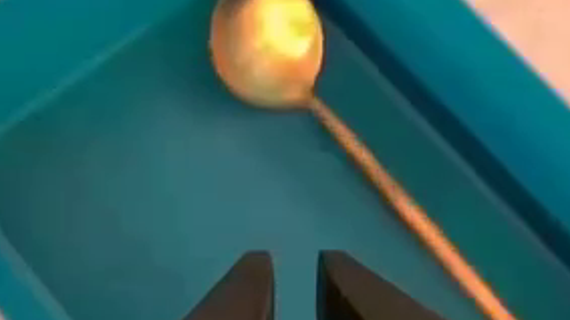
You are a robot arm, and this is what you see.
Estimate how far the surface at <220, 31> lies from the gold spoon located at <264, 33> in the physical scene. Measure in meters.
0.018 m.
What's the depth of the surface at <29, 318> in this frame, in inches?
9.4 in.
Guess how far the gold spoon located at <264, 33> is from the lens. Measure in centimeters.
26.4 cm.
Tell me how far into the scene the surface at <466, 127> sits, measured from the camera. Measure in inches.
11.0 in.
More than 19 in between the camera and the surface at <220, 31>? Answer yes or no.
No.
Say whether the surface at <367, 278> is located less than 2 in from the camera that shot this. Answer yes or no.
No.
